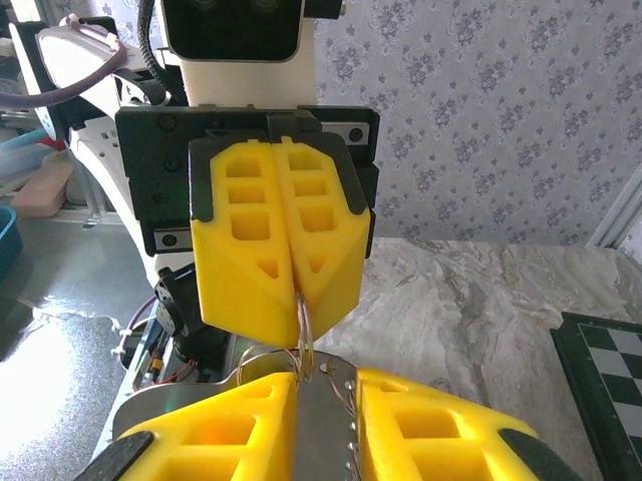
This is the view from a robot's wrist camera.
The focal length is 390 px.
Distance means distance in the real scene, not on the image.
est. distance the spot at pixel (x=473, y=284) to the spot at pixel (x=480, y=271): 1.6in
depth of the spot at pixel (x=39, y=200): 27.7in
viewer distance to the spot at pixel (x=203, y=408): 2.9in
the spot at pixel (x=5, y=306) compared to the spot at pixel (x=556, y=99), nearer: the spot at pixel (x=5, y=306)
